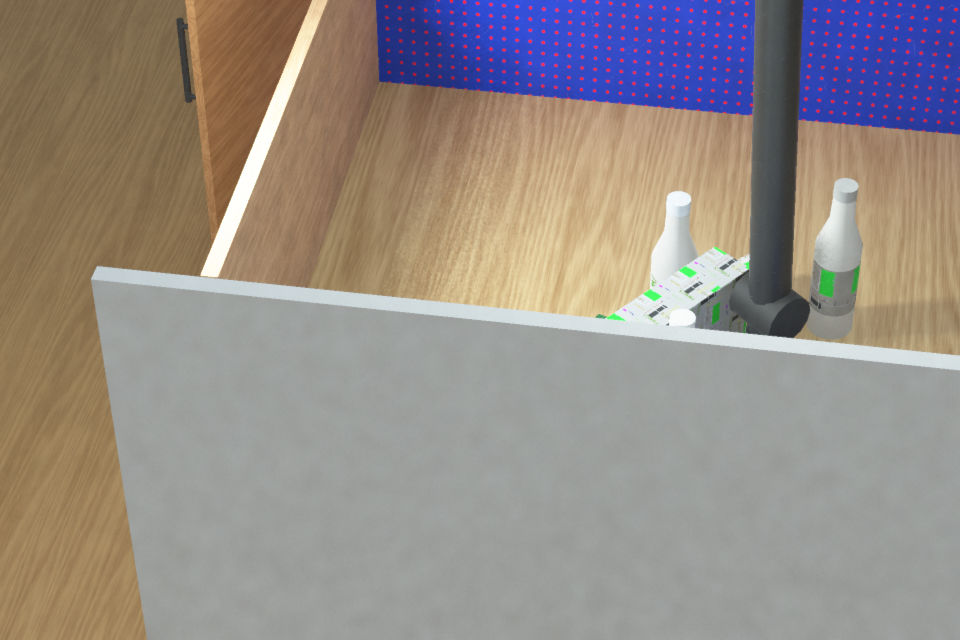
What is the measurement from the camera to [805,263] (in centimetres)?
308.9

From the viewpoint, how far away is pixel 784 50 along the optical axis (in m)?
2.443

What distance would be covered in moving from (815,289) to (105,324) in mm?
1085

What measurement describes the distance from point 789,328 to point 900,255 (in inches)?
17.35

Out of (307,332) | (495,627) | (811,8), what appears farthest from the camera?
(811,8)

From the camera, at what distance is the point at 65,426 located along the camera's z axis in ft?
12.383

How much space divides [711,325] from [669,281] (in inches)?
3.05

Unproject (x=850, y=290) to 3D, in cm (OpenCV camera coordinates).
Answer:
(47.7, -3.8, 292.2)

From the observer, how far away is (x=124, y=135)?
438.9cm

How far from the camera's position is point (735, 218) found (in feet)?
10.380

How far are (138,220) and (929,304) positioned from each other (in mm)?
1702

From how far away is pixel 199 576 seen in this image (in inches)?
95.19

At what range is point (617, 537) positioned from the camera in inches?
89.47

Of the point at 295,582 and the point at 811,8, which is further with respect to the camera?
the point at 811,8

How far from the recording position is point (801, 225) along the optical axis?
315.1cm

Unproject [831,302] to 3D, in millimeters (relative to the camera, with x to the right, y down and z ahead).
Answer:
(453, -23, 2929)

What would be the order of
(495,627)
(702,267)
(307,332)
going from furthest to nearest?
1. (702,267)
2. (495,627)
3. (307,332)

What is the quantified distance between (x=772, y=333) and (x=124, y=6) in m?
2.395

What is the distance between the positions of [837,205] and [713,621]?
72.0 centimetres

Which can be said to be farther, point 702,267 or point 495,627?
point 702,267

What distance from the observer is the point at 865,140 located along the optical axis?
10.824 feet

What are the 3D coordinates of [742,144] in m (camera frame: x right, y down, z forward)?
(0.381, -0.255, 3.294)
